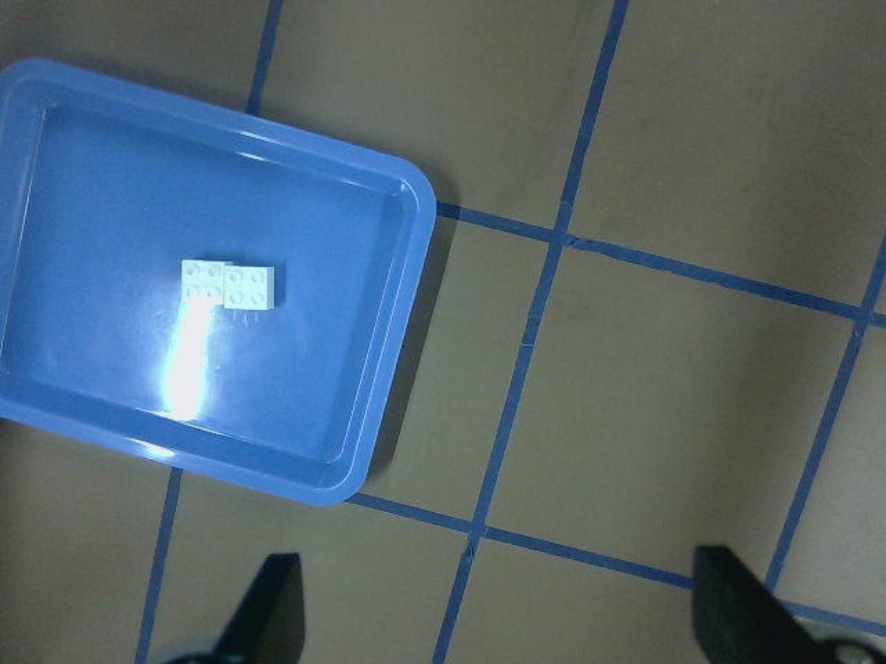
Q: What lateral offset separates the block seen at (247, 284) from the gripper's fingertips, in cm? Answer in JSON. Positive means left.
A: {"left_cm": 16.0}
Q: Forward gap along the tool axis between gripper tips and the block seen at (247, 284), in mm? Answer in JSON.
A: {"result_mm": 324}
